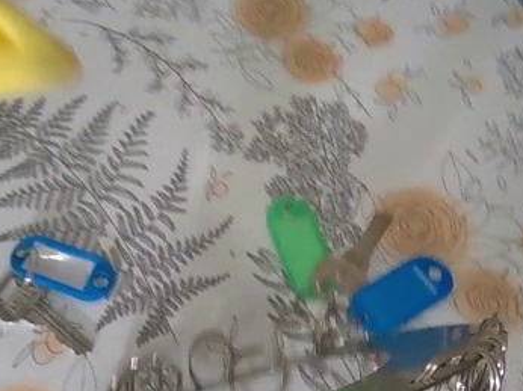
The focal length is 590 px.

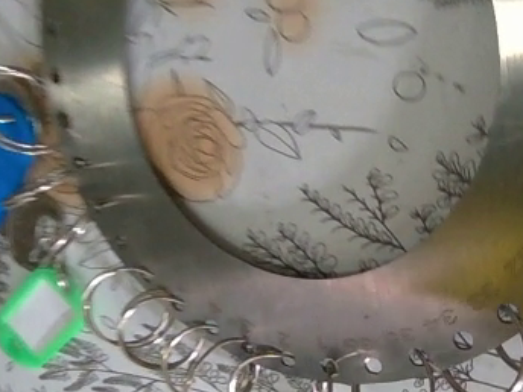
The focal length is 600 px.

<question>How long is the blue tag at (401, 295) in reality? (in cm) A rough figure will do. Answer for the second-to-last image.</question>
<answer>4</answer>
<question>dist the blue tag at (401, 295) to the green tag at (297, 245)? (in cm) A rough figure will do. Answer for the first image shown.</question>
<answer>5</answer>
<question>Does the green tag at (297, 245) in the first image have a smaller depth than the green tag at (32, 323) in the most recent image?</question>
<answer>no</answer>
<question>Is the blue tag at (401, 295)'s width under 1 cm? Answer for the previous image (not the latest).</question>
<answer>no</answer>
